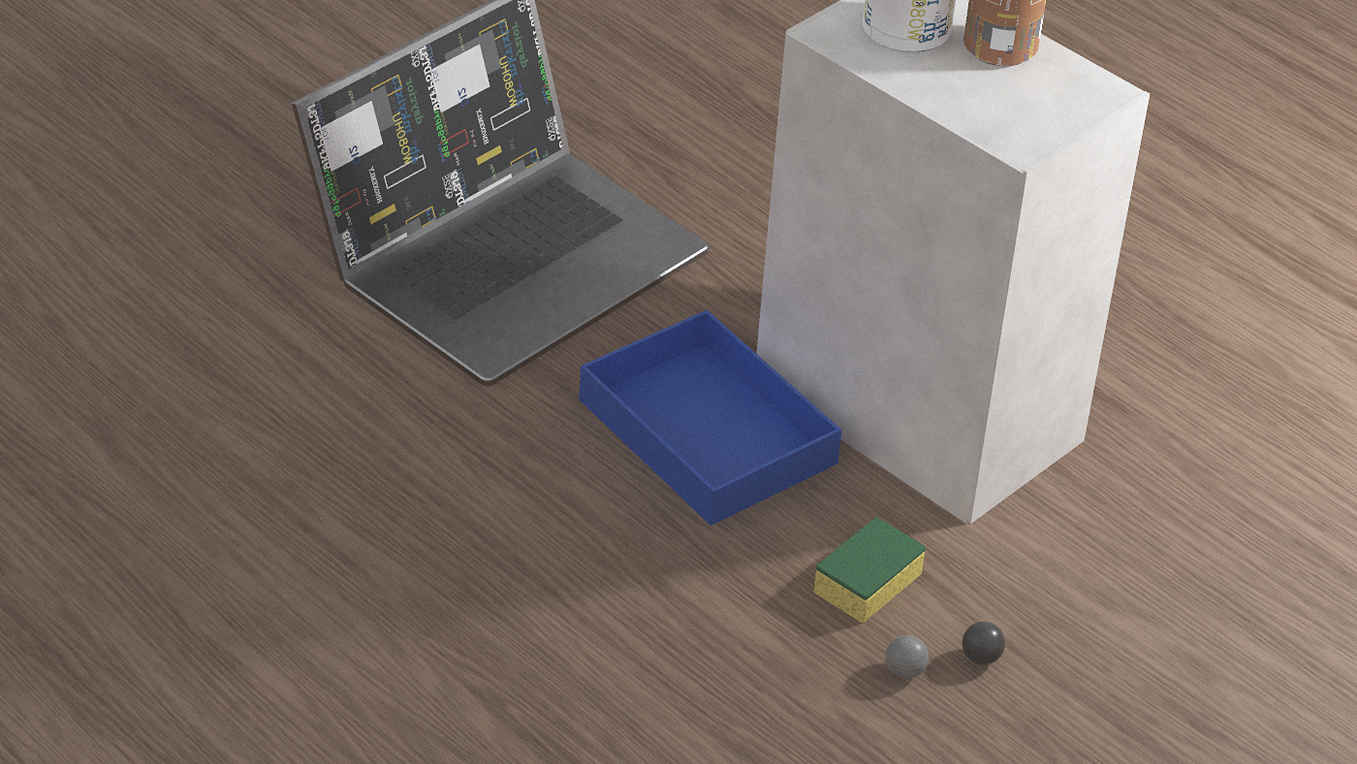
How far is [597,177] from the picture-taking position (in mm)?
3573

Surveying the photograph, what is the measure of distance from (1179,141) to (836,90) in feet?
2.71

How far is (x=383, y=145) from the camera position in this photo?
3.41m

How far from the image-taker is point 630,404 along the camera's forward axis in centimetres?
329.0

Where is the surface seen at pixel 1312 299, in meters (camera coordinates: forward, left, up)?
(3.492, -0.726, 0.095)

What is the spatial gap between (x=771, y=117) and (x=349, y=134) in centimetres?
58.0

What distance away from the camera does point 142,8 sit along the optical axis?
3804 millimetres

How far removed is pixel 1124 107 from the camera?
2967 mm

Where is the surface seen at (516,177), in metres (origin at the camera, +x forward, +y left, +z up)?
(3.556, 0.189, 0.238)

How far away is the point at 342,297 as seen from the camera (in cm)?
340.5

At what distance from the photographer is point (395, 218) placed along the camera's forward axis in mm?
3442

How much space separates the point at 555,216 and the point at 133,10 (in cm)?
66.7

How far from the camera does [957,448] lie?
3.14 m

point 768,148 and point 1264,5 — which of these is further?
point 1264,5

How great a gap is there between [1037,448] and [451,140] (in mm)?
771

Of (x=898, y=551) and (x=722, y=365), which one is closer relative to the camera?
(x=898, y=551)

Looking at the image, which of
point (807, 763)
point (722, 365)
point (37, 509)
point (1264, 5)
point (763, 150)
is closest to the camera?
point (807, 763)
